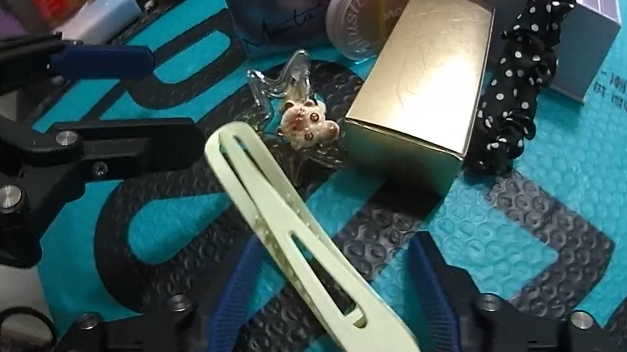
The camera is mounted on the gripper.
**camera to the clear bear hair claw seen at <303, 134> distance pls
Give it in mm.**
128 millimeters

